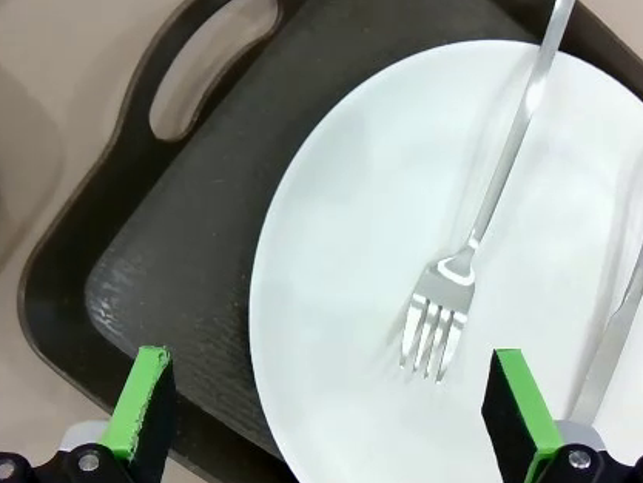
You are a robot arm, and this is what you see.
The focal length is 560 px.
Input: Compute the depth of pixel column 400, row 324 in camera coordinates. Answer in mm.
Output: 240 mm
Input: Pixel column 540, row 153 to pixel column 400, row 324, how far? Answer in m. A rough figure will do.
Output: 0.11 m
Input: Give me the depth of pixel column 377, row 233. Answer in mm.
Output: 238 mm
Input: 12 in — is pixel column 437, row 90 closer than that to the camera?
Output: yes
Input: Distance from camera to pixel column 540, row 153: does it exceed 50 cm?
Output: no
